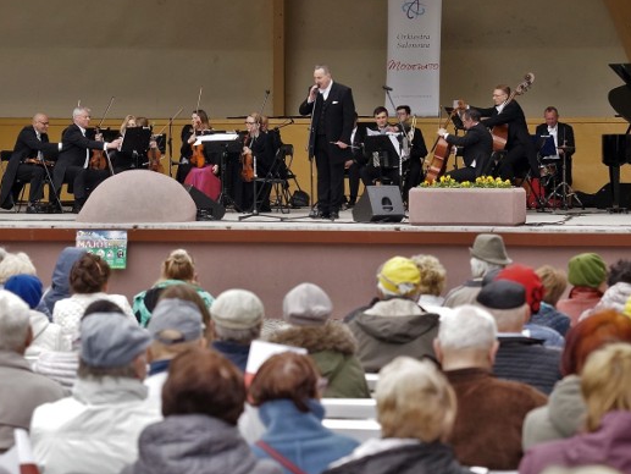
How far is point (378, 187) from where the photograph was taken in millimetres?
21415

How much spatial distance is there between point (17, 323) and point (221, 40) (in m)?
27.5

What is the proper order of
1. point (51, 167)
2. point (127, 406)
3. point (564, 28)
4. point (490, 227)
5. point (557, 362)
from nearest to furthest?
point (127, 406)
point (557, 362)
point (490, 227)
point (51, 167)
point (564, 28)

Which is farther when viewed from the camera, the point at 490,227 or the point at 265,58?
the point at 265,58

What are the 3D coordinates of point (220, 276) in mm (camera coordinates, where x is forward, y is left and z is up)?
(19722, 822, -342)

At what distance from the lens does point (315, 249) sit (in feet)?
64.0

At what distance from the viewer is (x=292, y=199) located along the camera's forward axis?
2901cm

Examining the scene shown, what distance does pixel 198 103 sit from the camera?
35105 millimetres

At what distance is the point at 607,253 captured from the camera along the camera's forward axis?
18698mm

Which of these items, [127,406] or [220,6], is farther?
[220,6]

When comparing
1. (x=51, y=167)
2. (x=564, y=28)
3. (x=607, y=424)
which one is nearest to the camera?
(x=607, y=424)

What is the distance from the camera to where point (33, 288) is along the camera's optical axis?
12.0 m

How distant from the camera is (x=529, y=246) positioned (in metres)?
18.9

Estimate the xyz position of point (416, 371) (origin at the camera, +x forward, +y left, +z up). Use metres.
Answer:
(6.28, -0.28, -0.37)

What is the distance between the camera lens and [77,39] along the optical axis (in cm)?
3565

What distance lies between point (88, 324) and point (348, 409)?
118 cm

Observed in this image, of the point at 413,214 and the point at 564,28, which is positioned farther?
the point at 564,28

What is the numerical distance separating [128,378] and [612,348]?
181cm

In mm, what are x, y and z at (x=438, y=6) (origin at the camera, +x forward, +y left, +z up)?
(31120, -1681, 3138)

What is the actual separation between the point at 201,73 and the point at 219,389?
2937 cm

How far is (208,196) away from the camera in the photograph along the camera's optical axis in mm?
24907

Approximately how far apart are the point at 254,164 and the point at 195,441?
21.0m

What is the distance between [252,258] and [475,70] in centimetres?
1537
